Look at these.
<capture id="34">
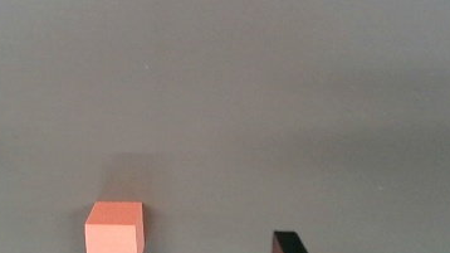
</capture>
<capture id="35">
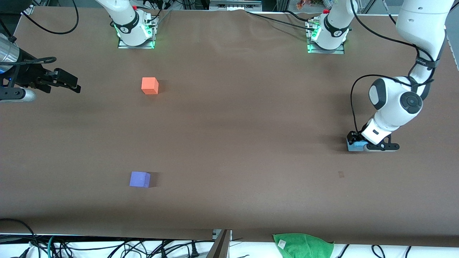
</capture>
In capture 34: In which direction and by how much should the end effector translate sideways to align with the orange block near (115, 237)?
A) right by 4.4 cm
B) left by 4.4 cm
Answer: B
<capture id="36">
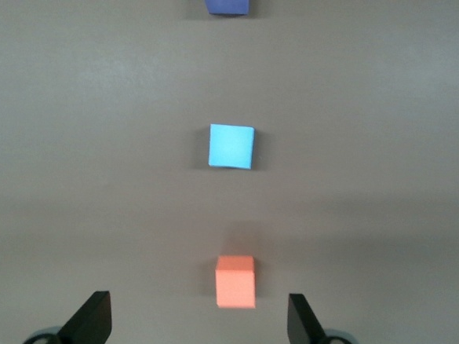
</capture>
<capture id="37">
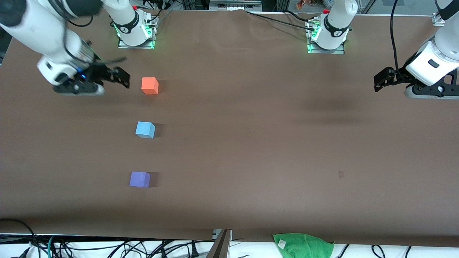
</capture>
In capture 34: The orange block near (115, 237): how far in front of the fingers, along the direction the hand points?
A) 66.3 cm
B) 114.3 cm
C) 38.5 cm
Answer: C
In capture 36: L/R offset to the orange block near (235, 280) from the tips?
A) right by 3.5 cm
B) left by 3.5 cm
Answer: A
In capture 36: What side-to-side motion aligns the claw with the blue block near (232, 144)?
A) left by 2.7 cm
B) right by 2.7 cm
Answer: B
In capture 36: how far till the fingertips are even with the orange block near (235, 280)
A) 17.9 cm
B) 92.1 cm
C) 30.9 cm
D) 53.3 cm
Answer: C
